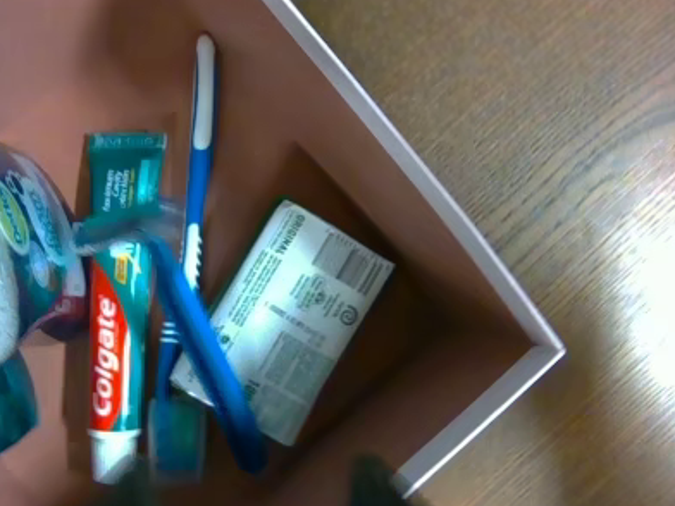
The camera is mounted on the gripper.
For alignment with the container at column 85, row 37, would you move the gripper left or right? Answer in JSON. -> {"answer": "left"}
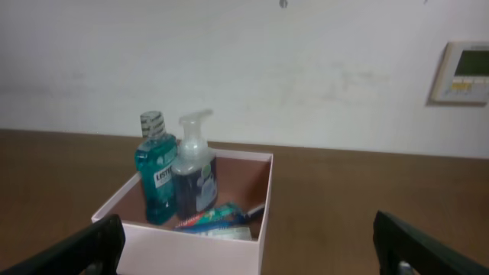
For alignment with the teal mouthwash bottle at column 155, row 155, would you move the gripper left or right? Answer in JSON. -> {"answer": "left"}
